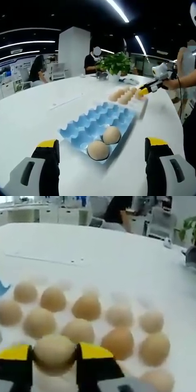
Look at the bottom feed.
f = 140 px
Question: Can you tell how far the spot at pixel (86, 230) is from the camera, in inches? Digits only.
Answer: 31.2

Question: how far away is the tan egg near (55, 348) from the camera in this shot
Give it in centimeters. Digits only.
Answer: 10.1

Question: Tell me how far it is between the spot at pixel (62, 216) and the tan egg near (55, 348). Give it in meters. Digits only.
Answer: 2.673

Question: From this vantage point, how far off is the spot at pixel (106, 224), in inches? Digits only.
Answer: 74.9

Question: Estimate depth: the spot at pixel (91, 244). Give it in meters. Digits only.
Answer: 0.573

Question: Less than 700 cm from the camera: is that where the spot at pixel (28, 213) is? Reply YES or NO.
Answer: YES

